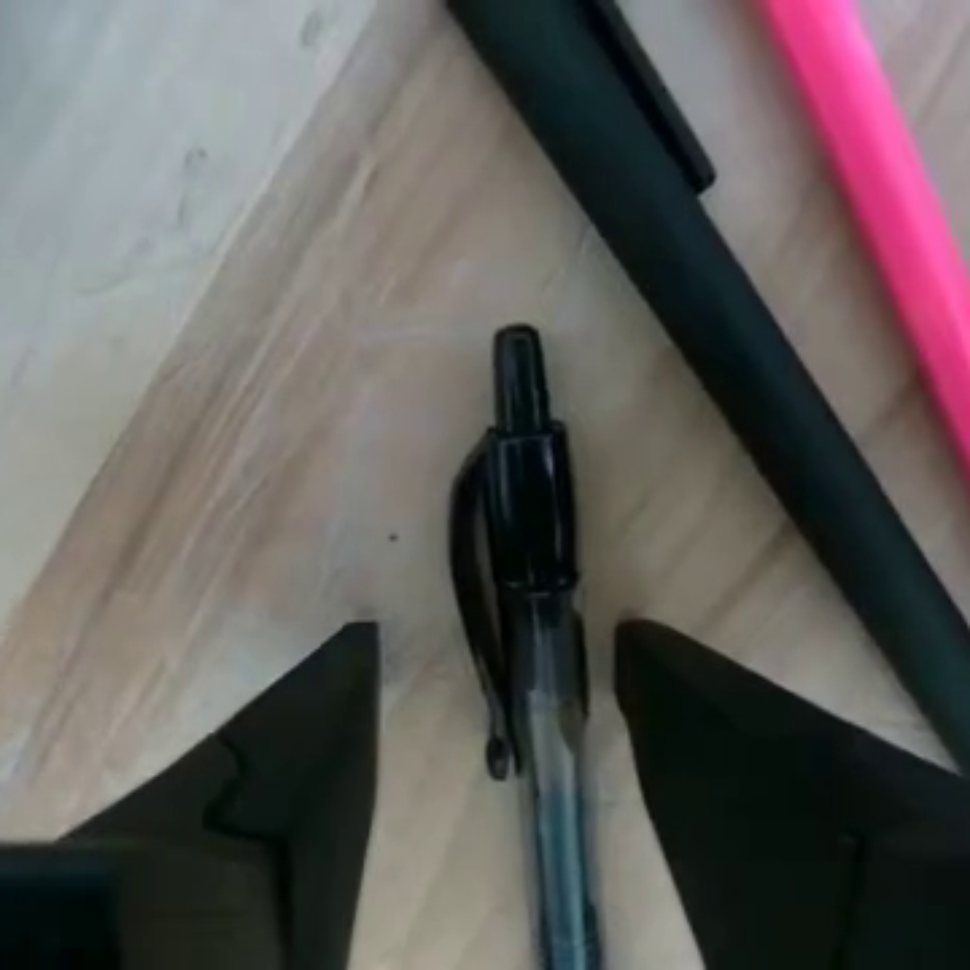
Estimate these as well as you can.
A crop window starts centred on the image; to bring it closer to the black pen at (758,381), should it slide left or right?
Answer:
Right
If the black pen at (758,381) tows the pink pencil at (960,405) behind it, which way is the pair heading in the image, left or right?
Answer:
Left
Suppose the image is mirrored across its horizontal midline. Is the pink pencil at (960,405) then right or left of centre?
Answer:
Right
